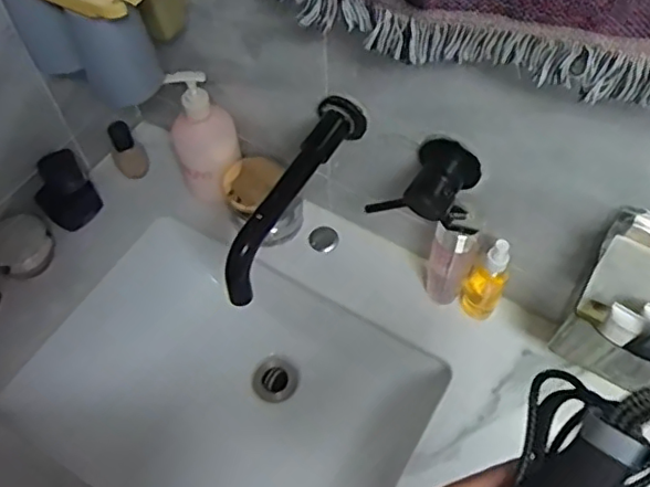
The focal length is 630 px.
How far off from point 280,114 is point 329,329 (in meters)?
0.265

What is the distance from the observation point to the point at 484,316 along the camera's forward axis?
68.2 cm

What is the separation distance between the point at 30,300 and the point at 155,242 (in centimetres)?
13.9

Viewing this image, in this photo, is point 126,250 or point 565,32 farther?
point 126,250

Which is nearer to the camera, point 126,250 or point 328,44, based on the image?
point 328,44

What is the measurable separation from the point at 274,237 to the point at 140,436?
0.845 ft

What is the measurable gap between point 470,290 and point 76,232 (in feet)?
1.402

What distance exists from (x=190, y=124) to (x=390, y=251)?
0.257 metres

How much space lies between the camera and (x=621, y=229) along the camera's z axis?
493 mm

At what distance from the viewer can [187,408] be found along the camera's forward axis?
72.3 cm

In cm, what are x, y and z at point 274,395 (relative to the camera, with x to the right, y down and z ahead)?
(-6.0, 18.4, 77.4)

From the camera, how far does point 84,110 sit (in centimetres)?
65.4

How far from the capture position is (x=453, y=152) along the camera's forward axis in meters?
0.552

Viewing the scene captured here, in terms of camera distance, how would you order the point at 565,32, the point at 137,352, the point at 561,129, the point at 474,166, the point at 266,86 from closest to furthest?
1. the point at 565,32
2. the point at 561,129
3. the point at 474,166
4. the point at 266,86
5. the point at 137,352

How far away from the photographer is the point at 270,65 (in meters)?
0.585

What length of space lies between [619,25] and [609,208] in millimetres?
215

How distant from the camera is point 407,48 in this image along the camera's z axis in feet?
1.334

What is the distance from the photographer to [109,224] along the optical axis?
0.703m

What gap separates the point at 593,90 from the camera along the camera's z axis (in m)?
0.385

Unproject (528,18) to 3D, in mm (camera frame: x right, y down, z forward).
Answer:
(120, -133, 364)

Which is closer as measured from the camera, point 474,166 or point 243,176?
point 474,166

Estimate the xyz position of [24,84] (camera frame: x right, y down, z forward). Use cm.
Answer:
(-26.3, -14.0, 55.4)

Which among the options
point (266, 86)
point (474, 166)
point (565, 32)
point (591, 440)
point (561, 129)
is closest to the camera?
point (591, 440)
